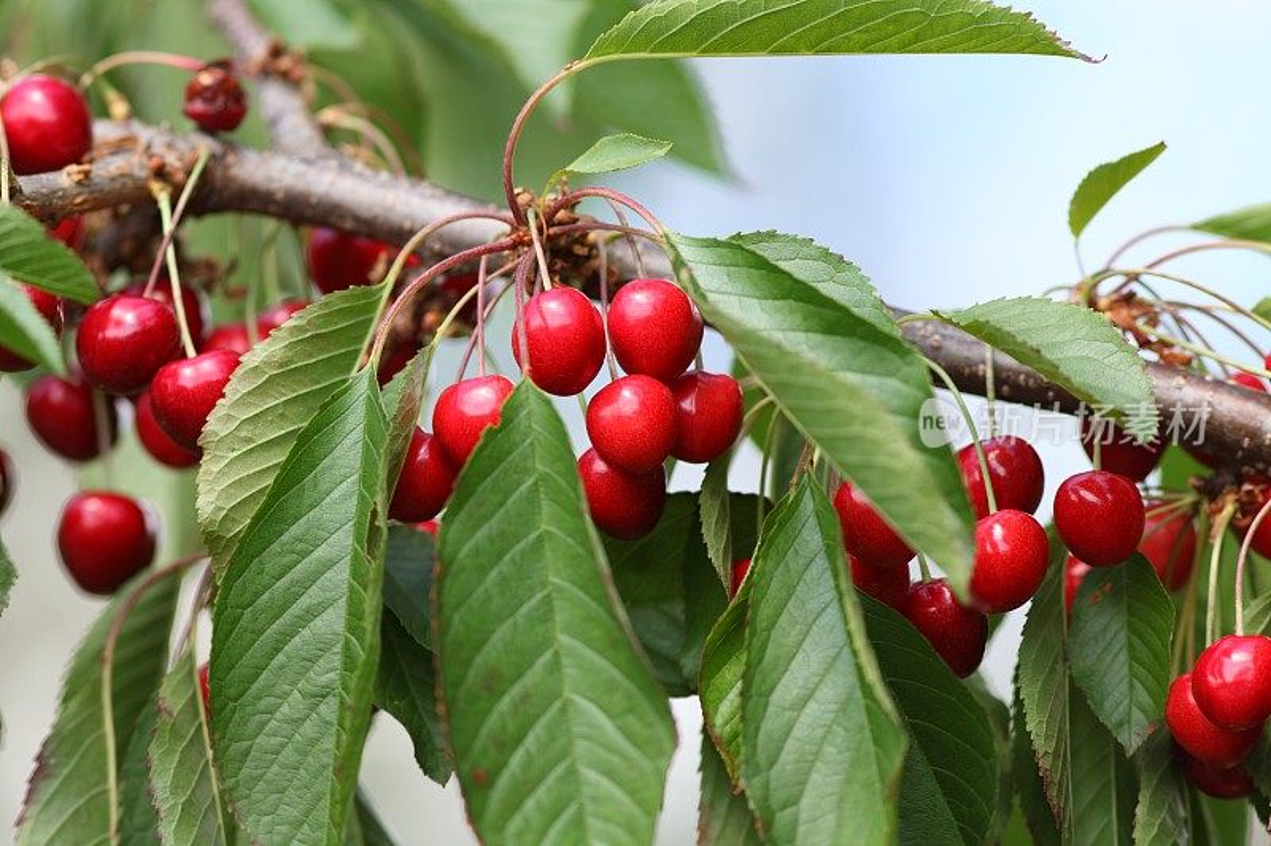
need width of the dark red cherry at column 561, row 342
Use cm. Looks like 1.8 cm.
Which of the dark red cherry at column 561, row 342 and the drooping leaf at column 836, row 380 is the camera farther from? The dark red cherry is more distant.
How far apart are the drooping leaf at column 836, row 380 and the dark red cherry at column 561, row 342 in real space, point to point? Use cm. About 7.9 cm apart.
